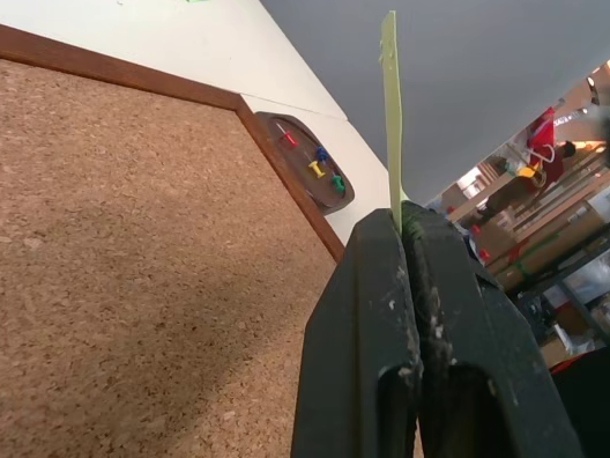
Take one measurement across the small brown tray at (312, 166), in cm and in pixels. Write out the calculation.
Actual span ~ 9.3 cm
Edge pixels: (270, 112), (344, 207)
Span in the image = sqrt((344 - 270)**2 + (207 - 112)**2) = 120 px
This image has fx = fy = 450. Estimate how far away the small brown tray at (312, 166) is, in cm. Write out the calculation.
Depth = focal length * actual span / span in the image = 450 * 9.3 / 120 = 34.9 cm
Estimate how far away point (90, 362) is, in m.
0.119
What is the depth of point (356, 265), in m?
0.072
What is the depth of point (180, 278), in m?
0.163
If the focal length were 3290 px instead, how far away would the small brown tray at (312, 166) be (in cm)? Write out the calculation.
Depth = focal length * actual span / span in the image = 3290 * 9.3 / 120 = 255.0 cm
